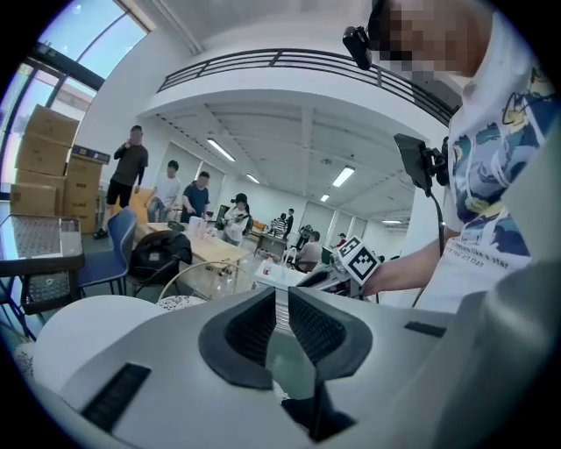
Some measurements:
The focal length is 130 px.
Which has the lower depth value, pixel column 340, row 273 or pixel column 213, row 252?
pixel column 340, row 273

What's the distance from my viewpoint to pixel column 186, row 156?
11.5 ft

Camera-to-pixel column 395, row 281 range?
0.7 ft

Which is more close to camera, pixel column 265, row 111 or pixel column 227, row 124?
pixel column 265, row 111

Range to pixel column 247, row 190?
15.2 ft

